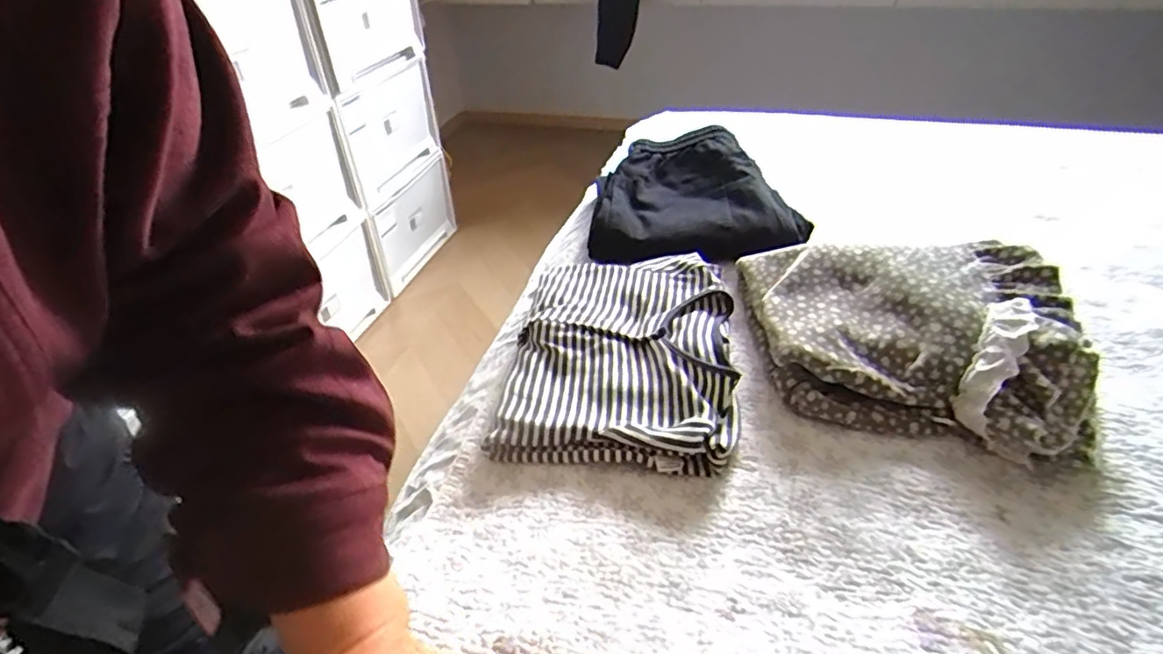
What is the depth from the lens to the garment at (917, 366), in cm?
59.0
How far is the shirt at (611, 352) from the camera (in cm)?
60.2
